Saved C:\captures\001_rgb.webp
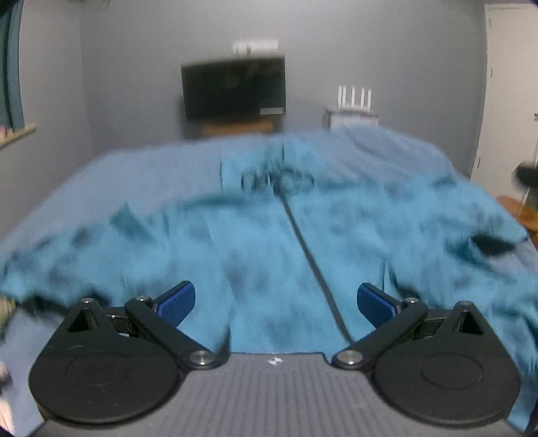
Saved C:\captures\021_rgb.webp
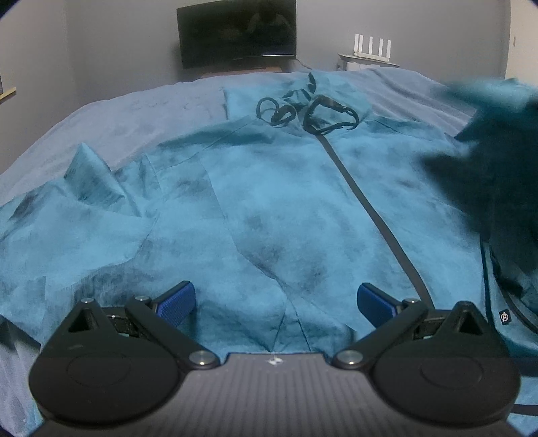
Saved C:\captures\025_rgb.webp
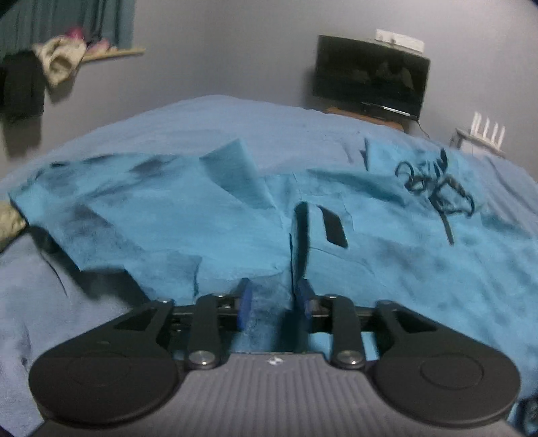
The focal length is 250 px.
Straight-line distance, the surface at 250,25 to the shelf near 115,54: 118.5 centimetres.
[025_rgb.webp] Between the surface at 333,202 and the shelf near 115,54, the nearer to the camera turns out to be the surface at 333,202.
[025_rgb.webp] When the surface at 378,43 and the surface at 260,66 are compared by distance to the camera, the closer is the surface at 378,43.
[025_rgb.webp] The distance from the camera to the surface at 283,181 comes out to 37.8 centimetres.
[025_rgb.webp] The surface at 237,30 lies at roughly 176.6 centimetres from the camera.
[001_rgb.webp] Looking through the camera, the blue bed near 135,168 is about 83.1 centimetres away.
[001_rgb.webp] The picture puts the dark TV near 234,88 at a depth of 173.3 centimetres.
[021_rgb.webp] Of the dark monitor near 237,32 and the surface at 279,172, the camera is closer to the surface at 279,172.
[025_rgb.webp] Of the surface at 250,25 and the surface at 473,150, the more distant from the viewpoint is the surface at 250,25.
